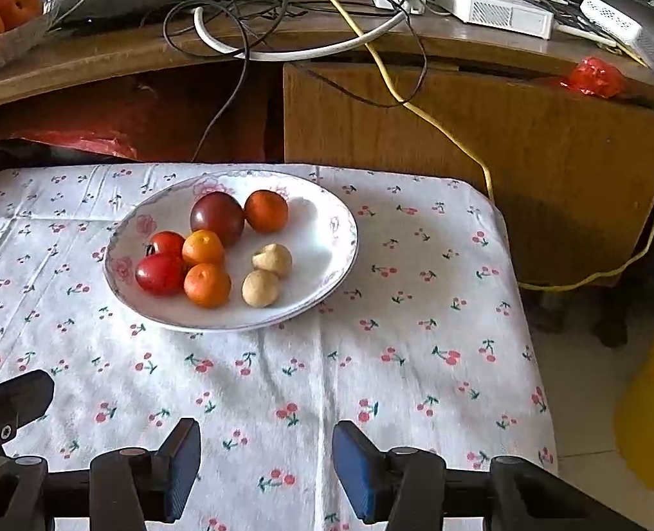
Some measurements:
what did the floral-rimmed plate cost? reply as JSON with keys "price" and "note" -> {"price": null, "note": "can't tell the price from a photo"}
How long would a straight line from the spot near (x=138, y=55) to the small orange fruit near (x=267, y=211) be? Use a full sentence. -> The spot near (x=138, y=55) and the small orange fruit near (x=267, y=211) sit about 17.8 cm from each other.
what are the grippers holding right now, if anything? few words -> nothing, both are empty
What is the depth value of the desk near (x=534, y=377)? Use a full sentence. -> Seen from the camera, the desk near (x=534, y=377) lies at a depth of 28.1 cm.
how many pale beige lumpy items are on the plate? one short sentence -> There are two pale beige items on the plate.
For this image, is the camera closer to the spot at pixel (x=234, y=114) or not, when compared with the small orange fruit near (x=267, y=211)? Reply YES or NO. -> NO
